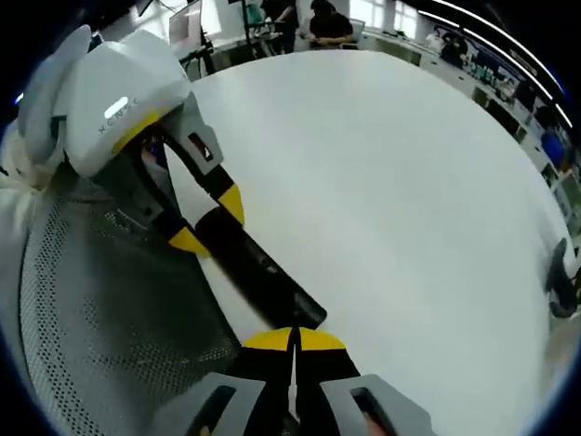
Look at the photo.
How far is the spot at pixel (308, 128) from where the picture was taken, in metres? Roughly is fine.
That's 0.28 m.
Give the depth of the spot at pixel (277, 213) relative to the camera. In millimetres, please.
It's 204 mm away.
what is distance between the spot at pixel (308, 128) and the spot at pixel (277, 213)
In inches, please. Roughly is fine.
Roughly 6 in.
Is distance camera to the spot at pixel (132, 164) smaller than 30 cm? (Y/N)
Y
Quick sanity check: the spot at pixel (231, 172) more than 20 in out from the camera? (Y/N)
N
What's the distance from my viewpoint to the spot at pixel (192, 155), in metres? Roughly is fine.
0.13 m, roughly.
